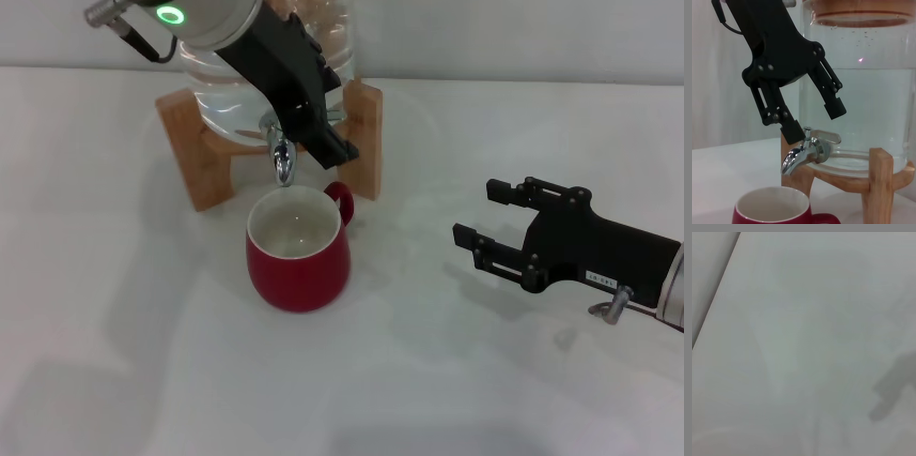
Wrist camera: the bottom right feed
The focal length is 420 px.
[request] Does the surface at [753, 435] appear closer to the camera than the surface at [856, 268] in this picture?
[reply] yes
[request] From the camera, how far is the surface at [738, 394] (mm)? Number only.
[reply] 410
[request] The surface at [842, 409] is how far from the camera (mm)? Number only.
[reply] 386
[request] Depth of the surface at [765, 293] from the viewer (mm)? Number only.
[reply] 465
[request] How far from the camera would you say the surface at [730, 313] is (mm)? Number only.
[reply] 459
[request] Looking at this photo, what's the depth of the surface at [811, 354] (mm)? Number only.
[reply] 419
